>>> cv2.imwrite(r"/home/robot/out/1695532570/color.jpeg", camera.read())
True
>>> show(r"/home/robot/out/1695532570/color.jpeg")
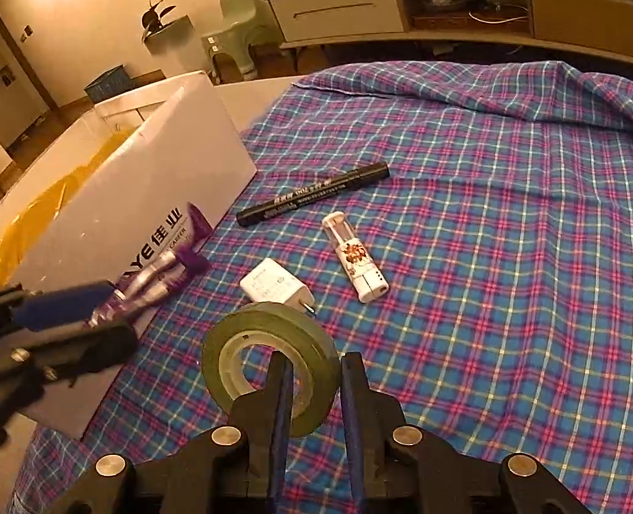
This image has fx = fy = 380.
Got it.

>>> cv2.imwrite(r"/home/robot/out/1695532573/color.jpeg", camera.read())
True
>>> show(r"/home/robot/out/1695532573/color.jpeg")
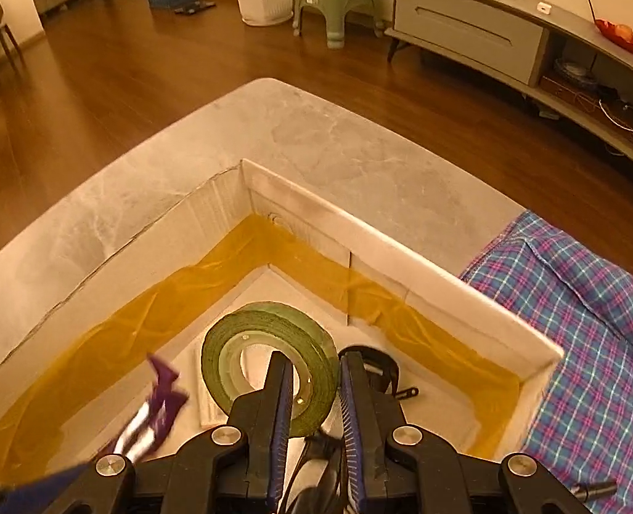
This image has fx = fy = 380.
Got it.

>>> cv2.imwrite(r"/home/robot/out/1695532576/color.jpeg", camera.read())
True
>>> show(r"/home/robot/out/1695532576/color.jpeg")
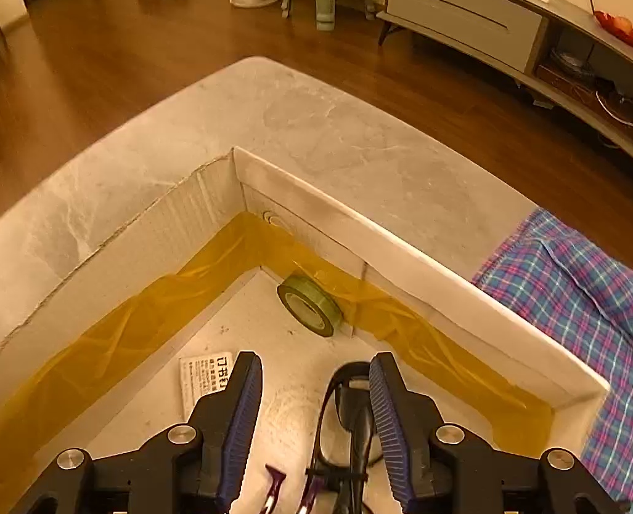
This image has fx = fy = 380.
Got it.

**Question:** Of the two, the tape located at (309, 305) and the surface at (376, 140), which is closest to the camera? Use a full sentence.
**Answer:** In the depth comparison of the tape located at (309, 305) and the surface at (376, 140), the closer one is the tape located at (309, 305).

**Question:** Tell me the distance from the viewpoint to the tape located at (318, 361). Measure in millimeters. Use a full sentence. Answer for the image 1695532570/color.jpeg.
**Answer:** The distance from the camera to the tape located at (318, 361) comes out to 112 mm.

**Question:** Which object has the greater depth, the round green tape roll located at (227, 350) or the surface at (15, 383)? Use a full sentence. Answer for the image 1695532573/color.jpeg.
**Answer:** Depth comparison of the round green tape roll located at (227, 350) and the surface at (15, 383): the farther is the surface at (15, 383).

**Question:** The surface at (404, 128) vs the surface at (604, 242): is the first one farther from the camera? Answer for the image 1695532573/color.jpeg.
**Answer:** yep

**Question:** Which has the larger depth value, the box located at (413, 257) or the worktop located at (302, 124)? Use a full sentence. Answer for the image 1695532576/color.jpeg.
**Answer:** Between the box located at (413, 257) and the worktop located at (302, 124), the more distant from the lens is the worktop.

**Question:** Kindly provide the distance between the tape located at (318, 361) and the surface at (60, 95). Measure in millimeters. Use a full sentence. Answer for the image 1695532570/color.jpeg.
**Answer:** Measured point to point, the tape located at (318, 361) and the surface at (60, 95) are 5436 mm apart.

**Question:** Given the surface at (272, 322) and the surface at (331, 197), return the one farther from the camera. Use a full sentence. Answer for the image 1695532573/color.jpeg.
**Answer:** Of the surface at (272, 322) and the surface at (331, 197), the more distant from the viewpoint is the surface at (331, 197).

